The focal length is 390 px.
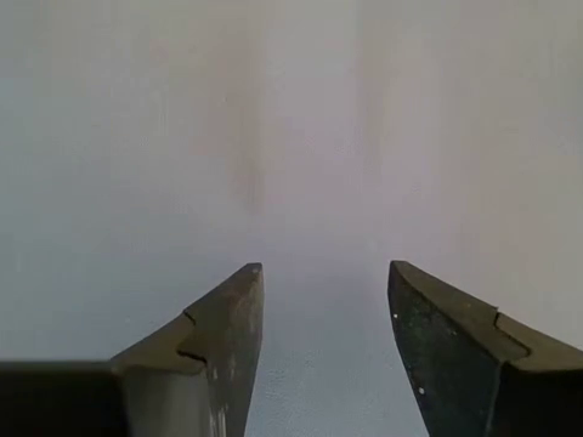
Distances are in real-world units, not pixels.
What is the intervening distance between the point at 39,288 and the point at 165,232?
4.2cm

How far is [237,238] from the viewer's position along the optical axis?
131 mm

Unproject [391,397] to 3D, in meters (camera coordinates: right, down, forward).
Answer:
(0.033, 0.058, 0.128)

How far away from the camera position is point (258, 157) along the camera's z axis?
137 millimetres

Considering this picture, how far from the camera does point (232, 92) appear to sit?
14.1 centimetres

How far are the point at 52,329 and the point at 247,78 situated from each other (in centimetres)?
10.5

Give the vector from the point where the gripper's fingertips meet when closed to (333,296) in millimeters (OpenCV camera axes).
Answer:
(5, 7, 22)

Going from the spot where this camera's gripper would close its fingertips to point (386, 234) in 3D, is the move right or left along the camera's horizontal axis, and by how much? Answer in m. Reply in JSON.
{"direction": "right", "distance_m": 0.024}

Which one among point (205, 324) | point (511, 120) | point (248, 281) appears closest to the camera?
point (205, 324)

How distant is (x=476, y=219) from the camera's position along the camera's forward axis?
0.143 meters

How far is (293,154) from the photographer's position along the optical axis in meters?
0.139

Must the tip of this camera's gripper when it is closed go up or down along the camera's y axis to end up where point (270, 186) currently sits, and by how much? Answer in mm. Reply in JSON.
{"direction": "up", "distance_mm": 30}

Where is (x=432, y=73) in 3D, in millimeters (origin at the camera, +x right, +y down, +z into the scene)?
(55, -56, 152)

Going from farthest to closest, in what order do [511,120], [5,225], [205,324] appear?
[511,120]
[5,225]
[205,324]

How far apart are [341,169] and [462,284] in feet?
0.192

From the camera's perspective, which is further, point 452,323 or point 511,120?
point 511,120

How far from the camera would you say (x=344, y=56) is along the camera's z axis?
14.9 cm

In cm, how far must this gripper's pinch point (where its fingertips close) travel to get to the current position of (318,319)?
2.5

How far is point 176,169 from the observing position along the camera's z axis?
0.133 meters

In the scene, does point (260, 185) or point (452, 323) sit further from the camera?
point (260, 185)

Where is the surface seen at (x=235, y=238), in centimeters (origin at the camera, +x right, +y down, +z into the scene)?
(-1.9, 0.7, 13.1)

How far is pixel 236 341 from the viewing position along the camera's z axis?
75 millimetres

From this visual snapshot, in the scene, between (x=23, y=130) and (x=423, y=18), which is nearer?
(x=23, y=130)

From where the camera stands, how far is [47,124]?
0.130m

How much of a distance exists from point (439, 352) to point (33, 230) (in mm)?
123

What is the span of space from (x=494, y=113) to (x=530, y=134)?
0.052 feet
